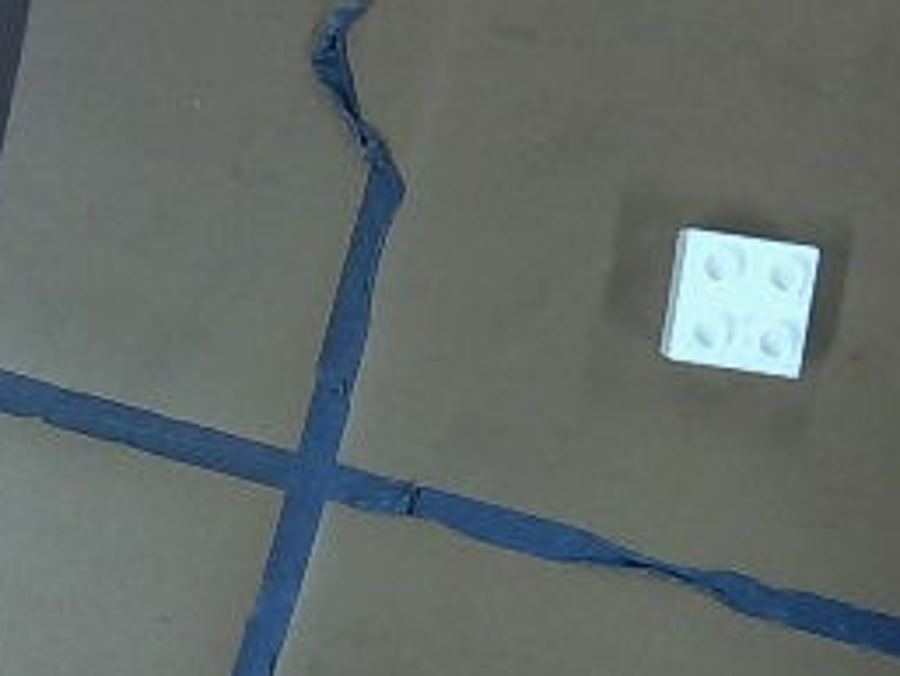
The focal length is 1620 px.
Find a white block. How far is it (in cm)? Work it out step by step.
Position in the image: (740, 299)
Edges: (669, 291), (808, 313)
Span in the image = √((808 − 669)² + (313 − 291)²) = 141 px
Real span ≈ 3.3 cm
Distance = focal length × real span ÷ span in the image = 1620 × 3.3 ÷ 141 = 37.9 cm
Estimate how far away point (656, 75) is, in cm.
39.8
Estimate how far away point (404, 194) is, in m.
0.400
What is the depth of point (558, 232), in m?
0.401
